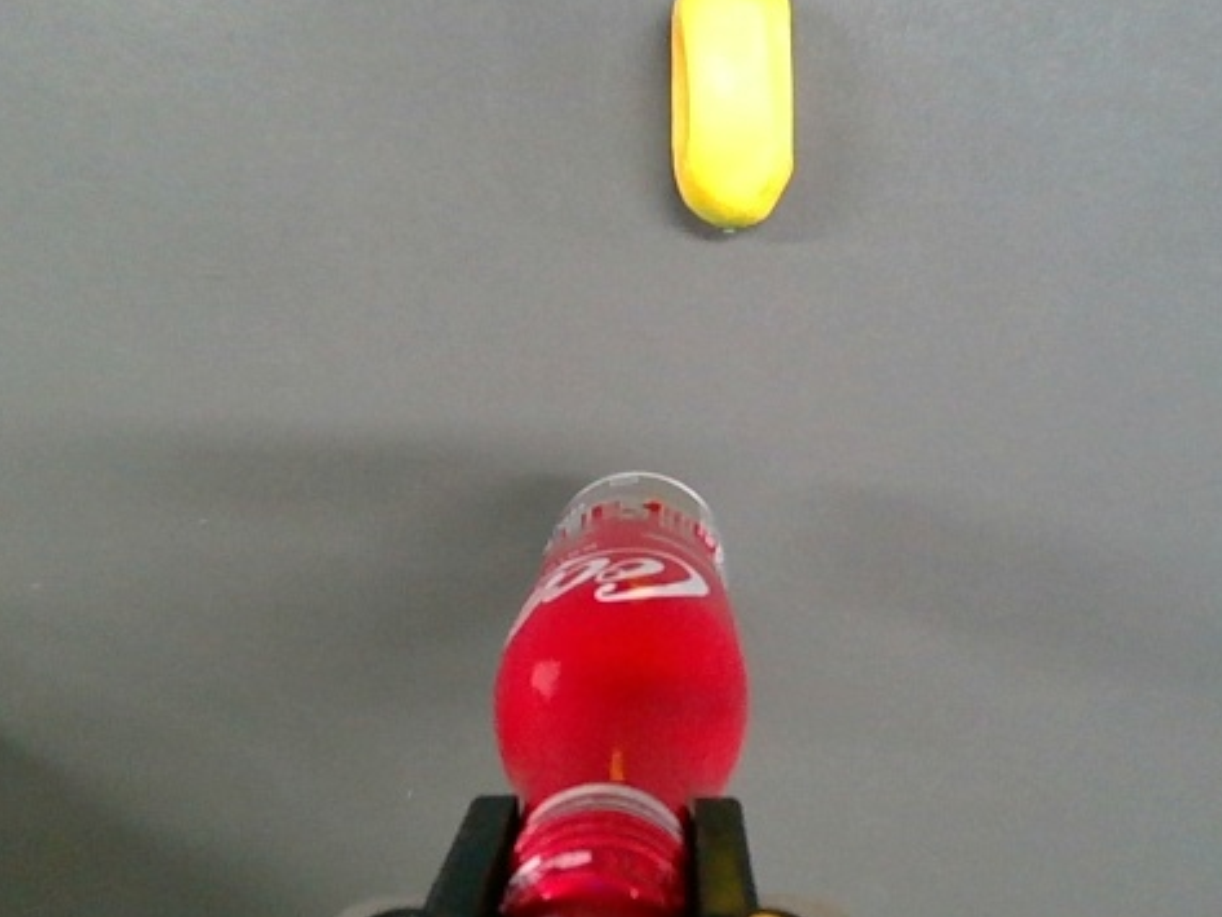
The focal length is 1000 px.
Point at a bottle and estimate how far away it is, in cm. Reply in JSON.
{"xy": [623, 672], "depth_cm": 17.8}
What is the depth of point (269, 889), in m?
0.482
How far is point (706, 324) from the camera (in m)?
0.388
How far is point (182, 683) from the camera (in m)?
0.447
